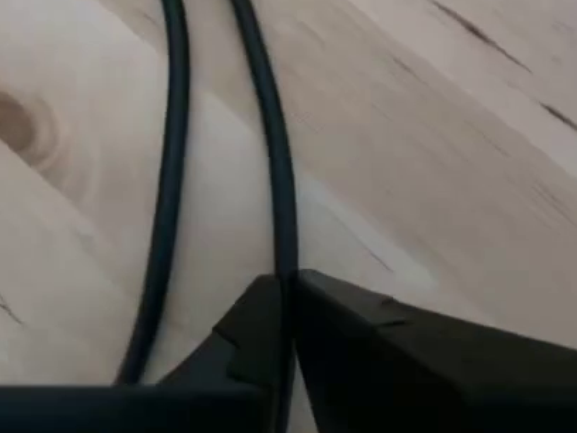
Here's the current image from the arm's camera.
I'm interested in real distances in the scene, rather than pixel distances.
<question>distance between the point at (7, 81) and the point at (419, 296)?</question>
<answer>0.105 m</answer>
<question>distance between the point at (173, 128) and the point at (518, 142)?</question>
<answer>0.079 m</answer>
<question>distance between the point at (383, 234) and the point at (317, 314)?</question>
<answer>0.033 m</answer>
